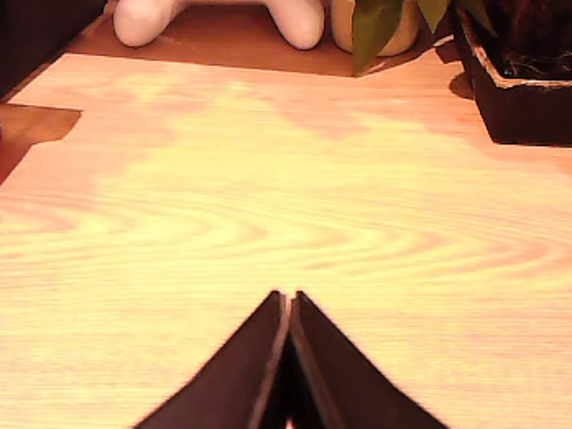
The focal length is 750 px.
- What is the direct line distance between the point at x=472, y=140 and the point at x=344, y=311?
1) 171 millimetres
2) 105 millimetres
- 1
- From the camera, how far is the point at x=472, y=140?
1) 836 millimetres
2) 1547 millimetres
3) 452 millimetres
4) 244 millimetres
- 3
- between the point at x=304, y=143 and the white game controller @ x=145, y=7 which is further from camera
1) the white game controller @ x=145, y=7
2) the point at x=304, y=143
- 1
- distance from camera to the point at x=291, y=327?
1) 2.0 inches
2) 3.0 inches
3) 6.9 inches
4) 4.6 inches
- 4
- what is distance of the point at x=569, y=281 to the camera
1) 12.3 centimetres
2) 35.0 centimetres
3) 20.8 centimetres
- 2
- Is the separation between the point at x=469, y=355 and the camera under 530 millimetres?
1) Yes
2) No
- 1
